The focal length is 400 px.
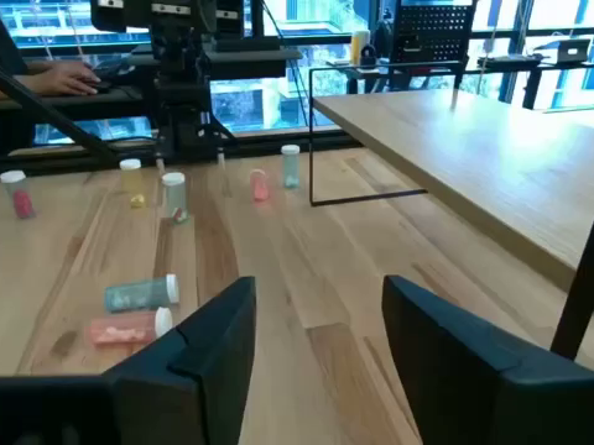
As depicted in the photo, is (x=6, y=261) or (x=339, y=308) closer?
(x=339, y=308)

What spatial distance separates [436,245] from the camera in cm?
46.2

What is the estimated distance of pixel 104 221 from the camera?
0.52m

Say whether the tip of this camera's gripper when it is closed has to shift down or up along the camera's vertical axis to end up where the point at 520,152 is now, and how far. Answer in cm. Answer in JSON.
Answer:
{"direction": "up", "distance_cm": 7.0}

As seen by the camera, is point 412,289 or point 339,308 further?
point 339,308

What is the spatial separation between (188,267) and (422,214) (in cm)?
30.6

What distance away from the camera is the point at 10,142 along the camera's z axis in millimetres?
784

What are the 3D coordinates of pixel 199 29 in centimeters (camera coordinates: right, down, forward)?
(-12.7, -25.3, 51.8)

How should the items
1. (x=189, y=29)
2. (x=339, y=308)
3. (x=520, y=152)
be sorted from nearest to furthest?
(x=520, y=152) → (x=339, y=308) → (x=189, y=29)

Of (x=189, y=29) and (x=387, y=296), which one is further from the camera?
(x=189, y=29)

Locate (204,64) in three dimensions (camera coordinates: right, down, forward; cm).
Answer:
(-15.6, -26.6, 67.0)

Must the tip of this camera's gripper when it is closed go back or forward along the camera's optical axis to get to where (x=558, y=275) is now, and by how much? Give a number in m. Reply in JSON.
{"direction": "forward", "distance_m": 0.059}

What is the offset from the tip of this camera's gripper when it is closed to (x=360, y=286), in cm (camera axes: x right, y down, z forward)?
(5.4, 4.4, 28.7)

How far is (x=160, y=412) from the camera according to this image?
44 millimetres

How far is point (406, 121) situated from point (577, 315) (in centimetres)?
25.7

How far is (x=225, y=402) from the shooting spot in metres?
0.07

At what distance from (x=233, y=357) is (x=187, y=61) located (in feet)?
2.17

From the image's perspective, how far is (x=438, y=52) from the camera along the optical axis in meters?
2.31

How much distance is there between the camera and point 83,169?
0.69 meters

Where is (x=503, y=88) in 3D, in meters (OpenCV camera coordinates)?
(1.805, -1.179, 3.531)

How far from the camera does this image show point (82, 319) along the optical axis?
13.86 inches

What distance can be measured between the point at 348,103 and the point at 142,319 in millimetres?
315

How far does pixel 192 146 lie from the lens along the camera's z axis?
0.71 m

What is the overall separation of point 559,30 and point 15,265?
5.17 metres

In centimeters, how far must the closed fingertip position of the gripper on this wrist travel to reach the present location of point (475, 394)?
5.0

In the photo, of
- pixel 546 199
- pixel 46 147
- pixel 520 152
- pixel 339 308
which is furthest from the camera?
pixel 46 147

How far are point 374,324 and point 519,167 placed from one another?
0.554ft
